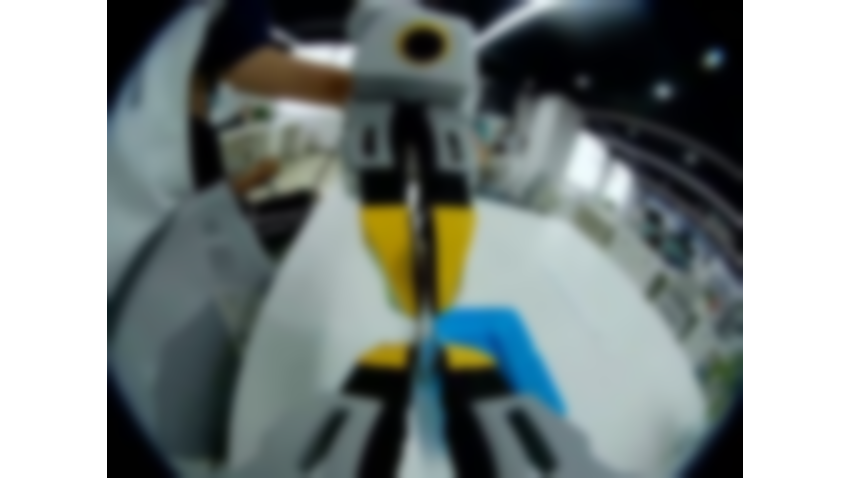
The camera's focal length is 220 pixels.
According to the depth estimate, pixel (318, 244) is 36.7 cm from the camera.
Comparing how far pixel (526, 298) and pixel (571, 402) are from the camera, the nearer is pixel (571, 402).
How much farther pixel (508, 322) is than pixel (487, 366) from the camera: 18.6 cm.
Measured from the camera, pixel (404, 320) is 27.7 cm away.
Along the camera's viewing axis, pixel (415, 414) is 16.8 cm out.
